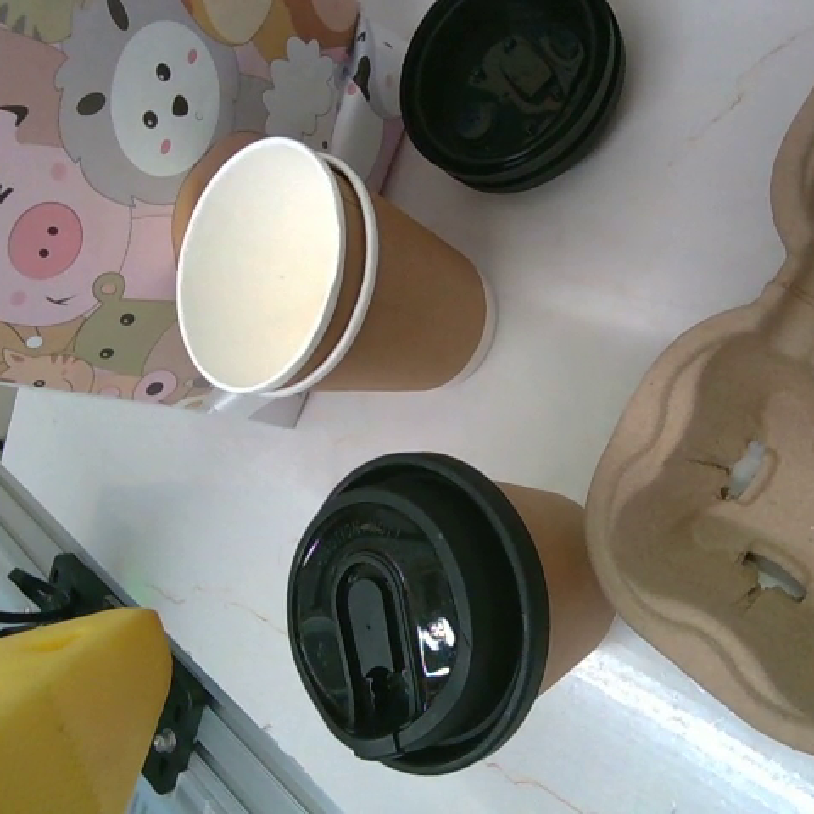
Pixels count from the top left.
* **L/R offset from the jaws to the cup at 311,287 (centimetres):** 6 left
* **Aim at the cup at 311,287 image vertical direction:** up
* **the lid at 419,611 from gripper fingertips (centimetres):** 8
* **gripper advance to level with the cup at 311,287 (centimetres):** 13
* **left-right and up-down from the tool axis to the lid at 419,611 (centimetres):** 2 left; 5 down
